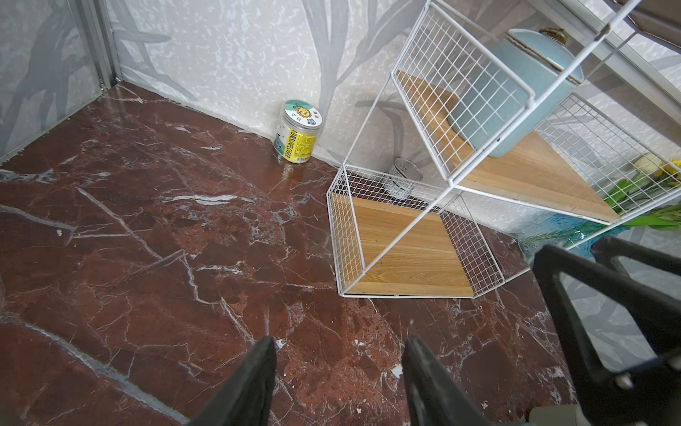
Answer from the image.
Q: Looking at this frame, how far are the fingertips from the small blue canister? (Unit: cm)
A: 25 cm in a straight line.
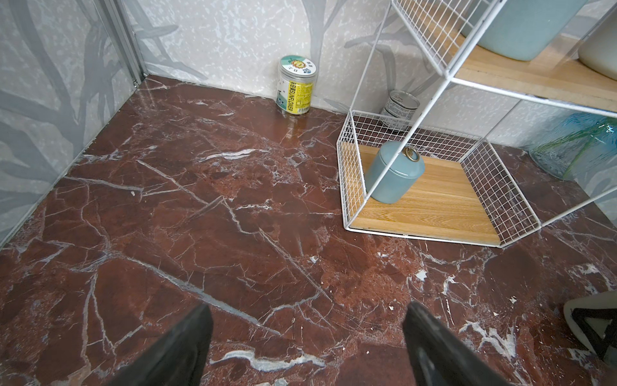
Q: Looking at this frame, how far are the fingertips from the small blue canister located at (406,170)? (Unit: cm)
A: 29 cm in a straight line.
